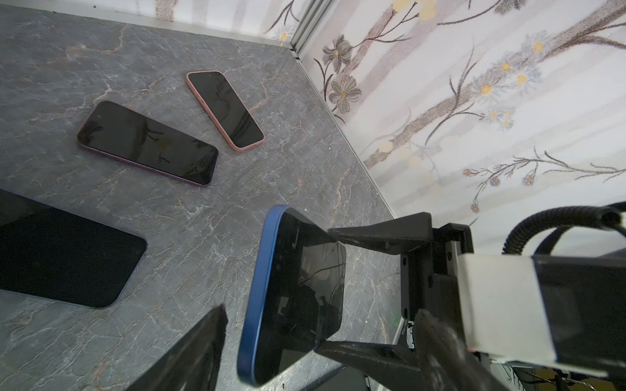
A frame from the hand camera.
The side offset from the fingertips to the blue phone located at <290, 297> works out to 0.5 in left.
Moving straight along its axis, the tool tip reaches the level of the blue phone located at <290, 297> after 0.5 in.
